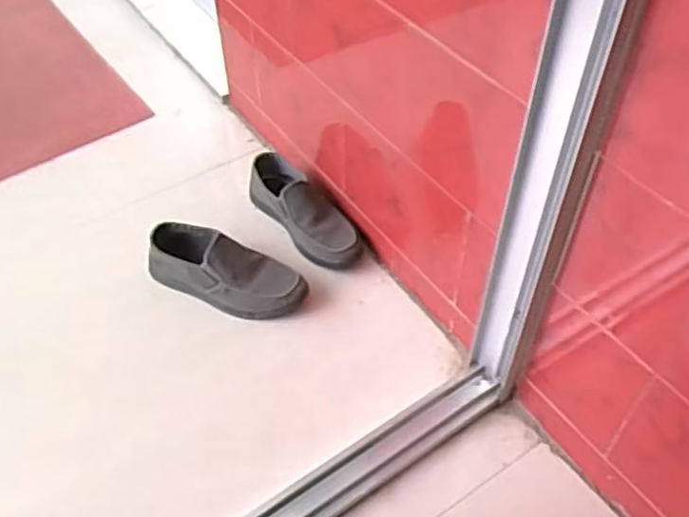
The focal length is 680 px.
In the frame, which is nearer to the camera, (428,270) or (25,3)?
(428,270)

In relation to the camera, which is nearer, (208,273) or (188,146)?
(208,273)

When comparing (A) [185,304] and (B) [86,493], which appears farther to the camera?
(A) [185,304]

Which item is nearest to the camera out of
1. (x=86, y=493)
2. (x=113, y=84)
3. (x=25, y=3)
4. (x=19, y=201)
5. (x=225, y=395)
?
(x=86, y=493)

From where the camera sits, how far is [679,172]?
60.4 cm

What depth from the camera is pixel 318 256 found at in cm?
115.8

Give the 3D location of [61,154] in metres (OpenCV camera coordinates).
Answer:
(-0.562, -0.207, 1.354)

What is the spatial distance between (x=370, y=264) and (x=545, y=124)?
0.53 m

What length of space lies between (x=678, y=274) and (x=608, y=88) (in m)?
0.19

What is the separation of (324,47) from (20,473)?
73.6 cm

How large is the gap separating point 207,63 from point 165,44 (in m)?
0.15

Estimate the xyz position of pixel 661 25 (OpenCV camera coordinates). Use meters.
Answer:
(0.257, -0.189, 0.554)

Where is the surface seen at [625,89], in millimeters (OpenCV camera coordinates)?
(251, -150, 608)

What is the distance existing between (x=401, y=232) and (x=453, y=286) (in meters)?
0.13

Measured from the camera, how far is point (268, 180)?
1223 mm

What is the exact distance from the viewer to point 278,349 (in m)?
1.09

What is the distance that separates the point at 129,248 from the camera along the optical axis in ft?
3.96

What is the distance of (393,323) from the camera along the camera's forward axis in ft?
3.64

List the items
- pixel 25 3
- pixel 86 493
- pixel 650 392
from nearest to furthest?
pixel 650 392
pixel 86 493
pixel 25 3

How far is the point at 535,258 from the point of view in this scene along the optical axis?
79.7 centimetres

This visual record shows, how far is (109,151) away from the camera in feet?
4.54

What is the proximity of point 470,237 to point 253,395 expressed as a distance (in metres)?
0.41

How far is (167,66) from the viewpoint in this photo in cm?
155.6
